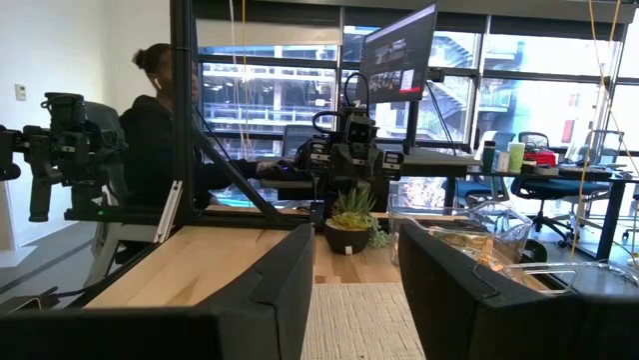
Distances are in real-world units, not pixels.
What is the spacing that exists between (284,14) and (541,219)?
10.213ft

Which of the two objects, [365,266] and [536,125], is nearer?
[365,266]

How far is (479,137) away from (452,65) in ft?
2.60

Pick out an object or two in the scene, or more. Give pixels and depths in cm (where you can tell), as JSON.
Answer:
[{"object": "small potted plant", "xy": [351, 215], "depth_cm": 65.5}, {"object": "person", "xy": [160, 120]}]

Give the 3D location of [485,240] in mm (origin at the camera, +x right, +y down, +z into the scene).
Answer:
(325, 118, 648)

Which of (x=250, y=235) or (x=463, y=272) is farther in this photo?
(x=250, y=235)

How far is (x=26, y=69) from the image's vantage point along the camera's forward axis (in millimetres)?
2183

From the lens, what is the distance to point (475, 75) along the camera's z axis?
325.7 centimetres

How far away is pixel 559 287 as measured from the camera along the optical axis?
1.806ft

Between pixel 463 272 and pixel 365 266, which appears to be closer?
pixel 463 272

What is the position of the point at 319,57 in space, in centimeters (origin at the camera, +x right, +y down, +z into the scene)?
(-3.2, -119.7, 314.0)

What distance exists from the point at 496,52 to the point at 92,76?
371.0 centimetres

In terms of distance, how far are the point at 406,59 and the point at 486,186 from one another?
2325 mm

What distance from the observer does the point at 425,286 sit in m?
0.08

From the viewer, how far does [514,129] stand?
11.057ft

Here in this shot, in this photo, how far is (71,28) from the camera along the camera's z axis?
2487 mm

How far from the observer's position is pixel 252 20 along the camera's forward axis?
304.3 centimetres

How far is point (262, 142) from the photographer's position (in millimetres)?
3315
